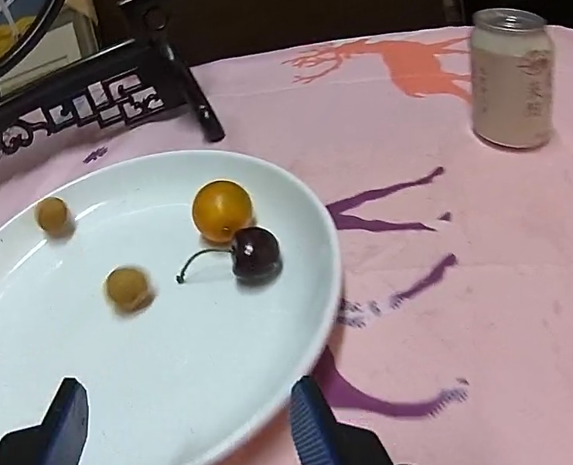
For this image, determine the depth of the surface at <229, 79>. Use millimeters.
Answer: 505 millimeters
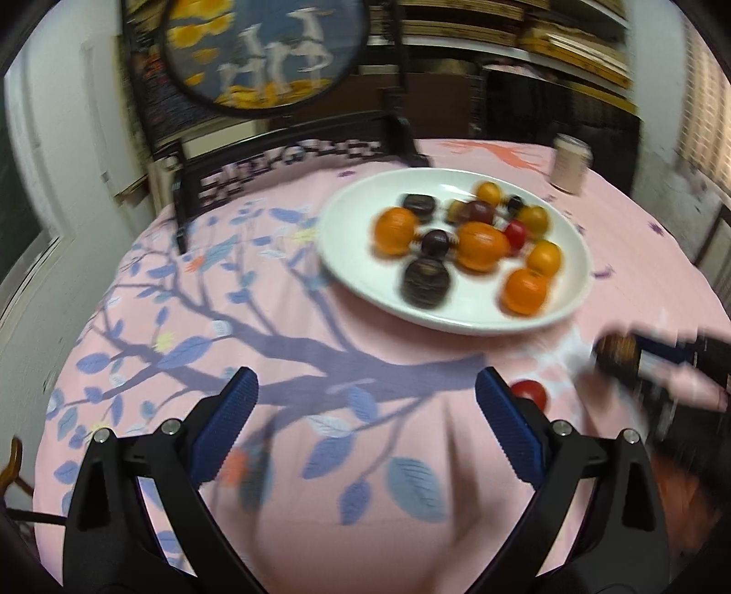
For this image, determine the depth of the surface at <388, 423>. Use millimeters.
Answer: 151 millimeters
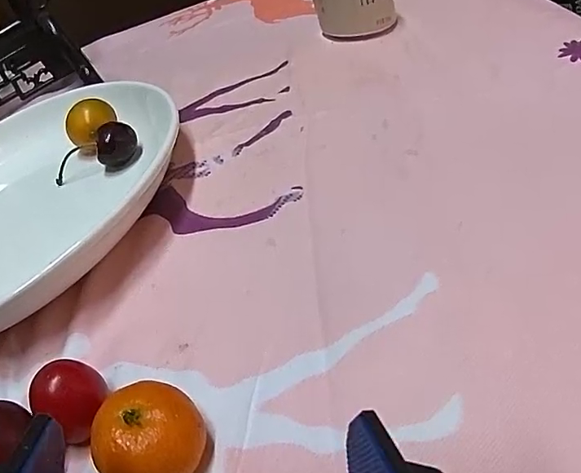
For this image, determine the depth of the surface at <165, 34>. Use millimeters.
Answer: 517 millimeters
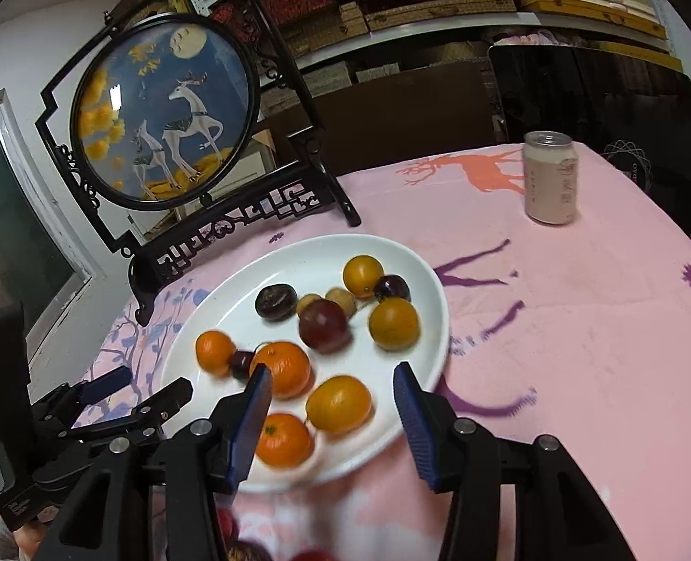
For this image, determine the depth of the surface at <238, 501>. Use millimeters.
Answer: 157 millimeters
